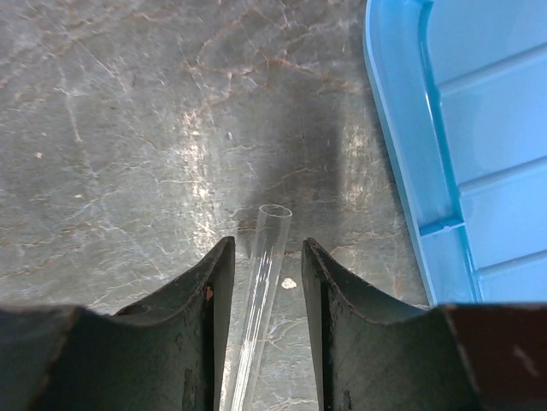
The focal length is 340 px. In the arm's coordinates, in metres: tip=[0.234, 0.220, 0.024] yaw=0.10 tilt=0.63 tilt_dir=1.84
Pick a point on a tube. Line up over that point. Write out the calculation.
Tube: at (274, 217)
Where the gripper would land: (270, 236)
Error right in the image ≈ 0.002 m
Error up in the image ≈ 0.010 m
Image right, in the arm's axes = (cos(yaw), sin(yaw)) = (cos(0.10), sin(0.10)) = (0.995, 0.100)
Image up, in the arm's axes = (-sin(yaw), cos(yaw)) = (-0.100, 0.995)
Move = error right × image right + error up × image up = 0.002 × (0.995, 0.100) + 0.010 × (-0.100, 0.995) = (0.001, 0.010) m
Goal = tip + move = (0.234, 0.220) + (0.001, 0.010) = (0.235, 0.230) m
Distance to move = √(0.001² + 0.010²) = 0.010 m
Lined up before moving (within 0.02 m)? 0.010 < 0.02, so yes
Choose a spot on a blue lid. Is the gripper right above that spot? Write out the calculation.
Blue lid: at (456, 68)
Where the gripper would land: (270, 236)
Error right in the image ≈ 0.073 m
Error up in the image ≈ 0.074 m
Image right, in the arm's axes = (cos(yaw), sin(yaw)) = (cos(0.10), sin(0.10)) = (0.995, 0.100)
Image up, in the arm's axes = (-sin(yaw), cos(yaw)) = (-0.100, 0.995)
Move = error right × image right + error up × image up = 0.073 × (0.995, 0.100) + 0.074 × (-0.100, 0.995) = (0.065, 0.081) m
Goal = tip + move = (0.234, 0.220) + (0.065, 0.081) = (0.299, 0.301) m
Distance to move = √(0.065² + 0.081²) = 0.104 m
Lined up (within 0.02 m)? 0.104 ≥ 0.02, so no
